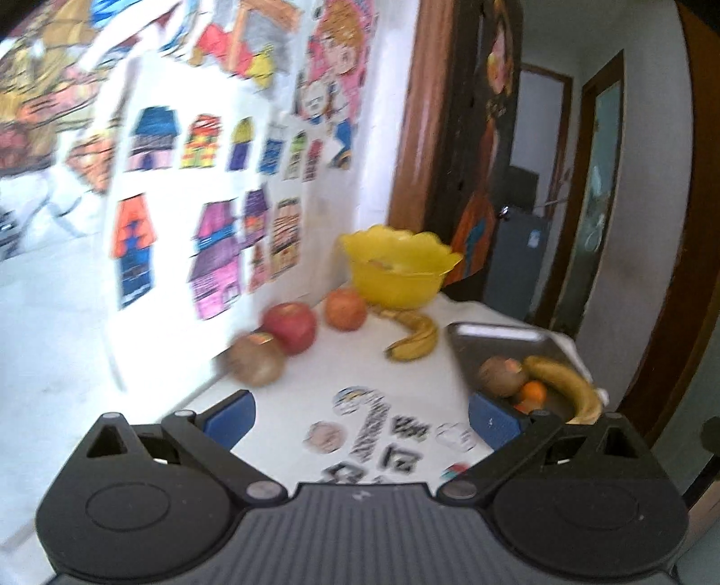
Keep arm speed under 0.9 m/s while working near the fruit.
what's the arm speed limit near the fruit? Stay under 0.9 m/s.
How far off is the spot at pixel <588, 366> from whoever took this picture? I'd estimate 53.8 inches.
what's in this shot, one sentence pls A gripper's view of a white table with fruit, a yellow bowl and a dark tray, next to a wall covered in colourful drawings.
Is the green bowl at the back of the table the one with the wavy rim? The wavy-rimmed bowl at the back is yellow, not green.
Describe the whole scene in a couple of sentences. A white table holds some round fruit, bananas, a yellow bowl with a wavy rim, and a dark tray with more fruit in it. Colourful house drawings hang on the left, and there are doorways with brown wooden frames behind. The black gripper fingers with blue pads show at the bottom of the frame.
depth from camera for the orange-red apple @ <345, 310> The depth is 19.0 inches.
